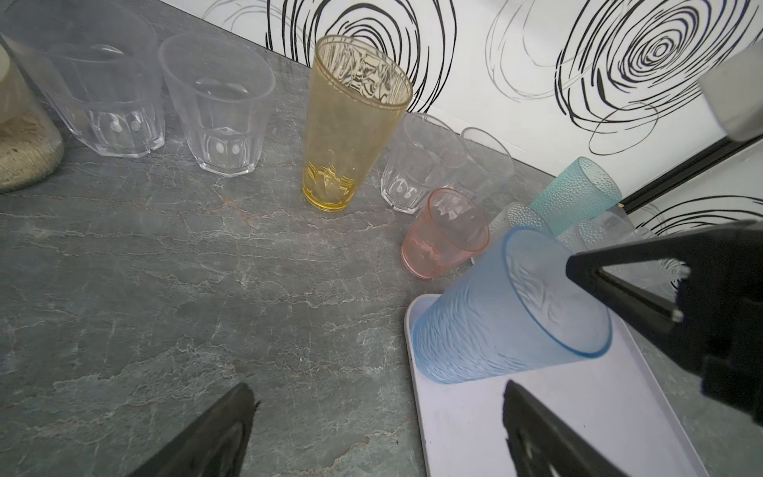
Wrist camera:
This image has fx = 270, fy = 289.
How far is the amber tumbler at pixel (x=351, y=128) from me, looking through this camera?
[A] 22 cm
[B] 15 cm
[C] 31 cm
[D] 44 cm
Answer: [A] 22 cm
How much do the fingers need to go left or right to get in line with the amber tumbler at pixel (x=351, y=128)? Roughly is fine.
Answer: left by 2 cm
